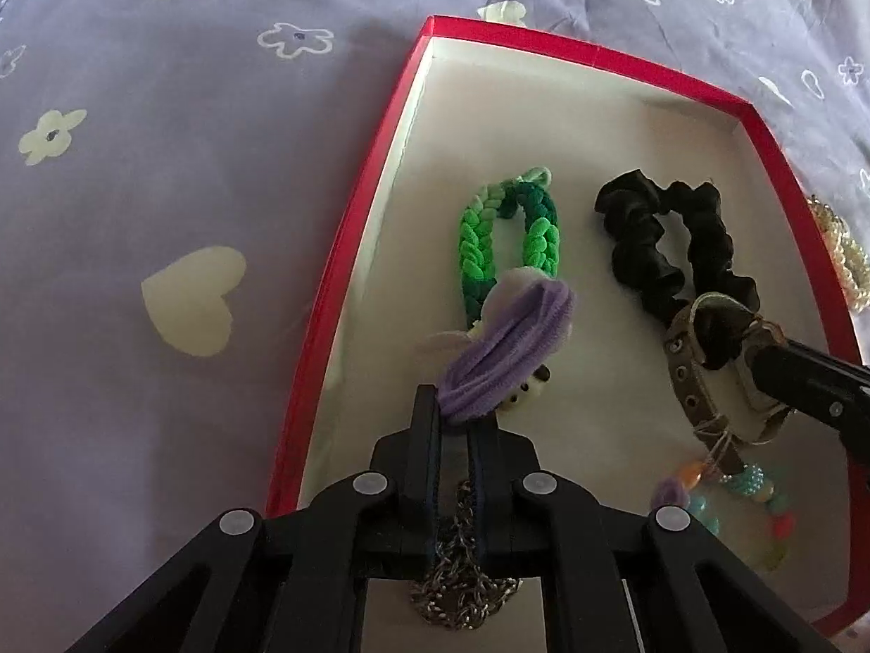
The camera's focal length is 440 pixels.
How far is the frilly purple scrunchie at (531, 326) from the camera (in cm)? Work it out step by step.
True size ~ 1.7 cm
Edge pixels: (485, 330), (531, 375)
Size in pixels = sqrt((531 - 485)**2 + (375 - 330)**2) = 64 px
Distance from the camera = focal length * true size / size in pixels = 440 * 1.7 / 64 = 11.7 cm
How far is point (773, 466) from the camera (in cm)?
12.4
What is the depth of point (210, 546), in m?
0.058
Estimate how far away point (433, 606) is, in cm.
9.4
